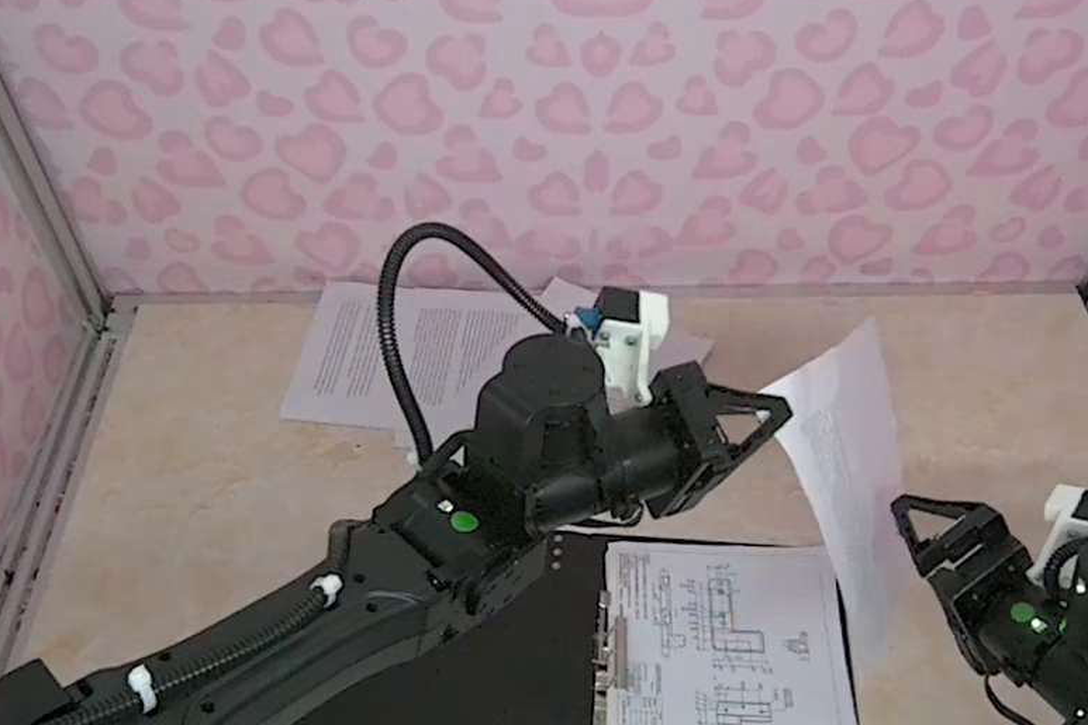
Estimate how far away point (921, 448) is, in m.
1.097
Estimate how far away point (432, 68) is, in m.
1.049
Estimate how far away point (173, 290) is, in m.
1.269
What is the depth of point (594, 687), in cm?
91.9
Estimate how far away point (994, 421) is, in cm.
112.1
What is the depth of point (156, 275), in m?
1.250
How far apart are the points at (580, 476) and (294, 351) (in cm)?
64.9
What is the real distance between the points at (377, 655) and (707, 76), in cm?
73.1
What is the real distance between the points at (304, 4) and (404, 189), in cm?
22.9
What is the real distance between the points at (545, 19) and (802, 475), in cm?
54.4
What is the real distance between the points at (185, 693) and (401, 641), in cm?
11.9
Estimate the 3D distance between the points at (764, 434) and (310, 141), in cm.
65.0
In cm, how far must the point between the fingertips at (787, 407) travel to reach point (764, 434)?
3.5
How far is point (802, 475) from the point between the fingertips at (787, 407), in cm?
4.6
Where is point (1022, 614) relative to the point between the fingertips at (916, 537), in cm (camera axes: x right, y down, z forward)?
2.9, 3.5, -11.9
